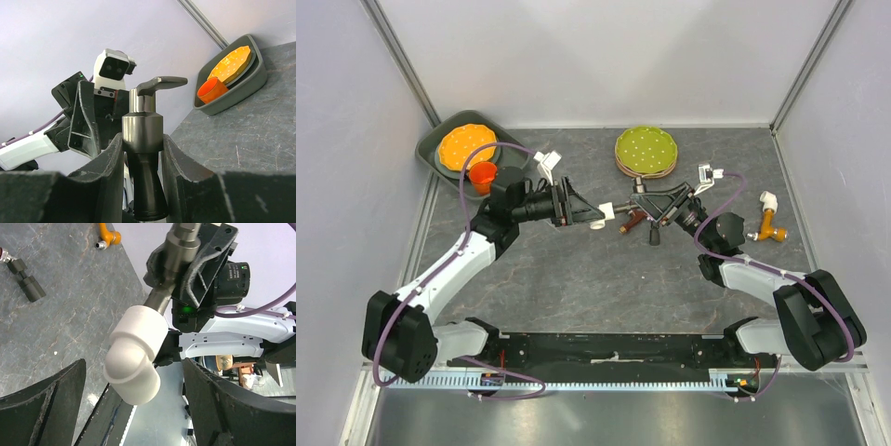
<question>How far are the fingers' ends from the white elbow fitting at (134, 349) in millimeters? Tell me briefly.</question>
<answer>Estimated at 23 mm.</answer>
